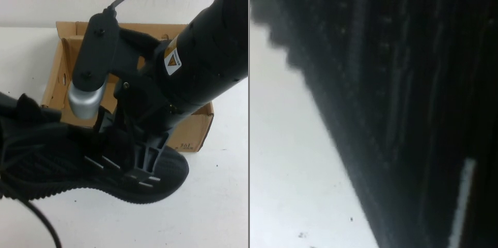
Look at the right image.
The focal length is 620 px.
Please tell me the depth of the spot at pixel (264, 100) as seen from the camera. In mm, please. Roughly is fine. Say it as you would aloud.
four hundred sixty-six millimetres
Checking: how far is the spot at pixel (302, 237) from my camera right now, in mm? Roughly is fine. Say it as you would aloud.
four hundred forty millimetres
How far does the camera sit from the spot at pixel (271, 232), in mm? Roughly is fine. Say it as you would aloud.
four hundred forty-one millimetres
